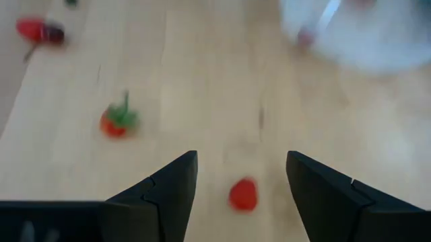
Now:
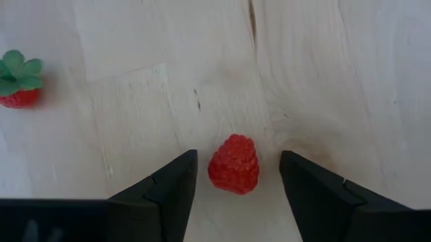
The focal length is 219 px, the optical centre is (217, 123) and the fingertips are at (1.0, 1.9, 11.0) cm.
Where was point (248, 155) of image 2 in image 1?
[253, 189]
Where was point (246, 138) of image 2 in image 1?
[252, 182]
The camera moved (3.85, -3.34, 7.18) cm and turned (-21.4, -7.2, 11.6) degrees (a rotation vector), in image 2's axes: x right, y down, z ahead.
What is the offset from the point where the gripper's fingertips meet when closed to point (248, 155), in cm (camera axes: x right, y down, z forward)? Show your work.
In image 1: (253, 189)
Lens distortion: small
Without the rotation = (253, 189) rotated by (21.4, 7.2, -11.6) degrees = (285, 95)
Parallax in y = 95 - 155 = -60 px
Pixels from centre = 95 - 123 = -28 px
Depth = (focal length * move down - pixels from centre * move ahead) / parallax = (219 * (-3.34) - (-28) * 7.18) / (-60) = (-731.46 - (-201.04)) / (-60) = -530.42 / (-60) = 8.8 cm
Right of the camera = (x - centre x) * depth / focal length = (248 - 217) * 8.8 / 219 = 1.2 cm
Down from the camera = (y - centre y) * depth / focal length = (155 - 123) * 8.8 / 219 = 1.3 cm
Offset = (right, down, depth) - fingertips = (1.2, 1.3, 8.8) - (1.0, 1.9, 11.0) = (0.2, -0.6, -2.2) cm
Between the fingers? maybe
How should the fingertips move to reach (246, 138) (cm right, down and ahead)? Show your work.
In image 1: (252, 182)
Lens distortion: small
Without the rotation = (252, 182) rotated by (21.4, 7.2, -11.6) degrees = (283, 89)
Parallax in y = 89 - 138 = -49 px
Pixels from centre = 89 - 123 = -34 px
Depth = (focal length * move down - pixels from centre * move ahead) / parallax = (219 * (-3.34) - (-34) * 7.18) / (-49) = (-731.46 - (-244.12)) / (-49) = -487.34 / (-49) = 9.9 cm
Right of the camera = (x - centre x) * depth / focal length = (246 - 217) * 9.9 / 219 = 1.3 cm
Down from the camera = (y - centre y) * depth / focal length = (138 - 123) * 9.9 / 219 = 0.7 cm
Offset = (right, down, depth) - fingertips = (1.3, 0.7, 9.9) - (1.0, 1.9, 11.0) = (0.3, -1.2, -1.1) cm
Between the fingers? maybe
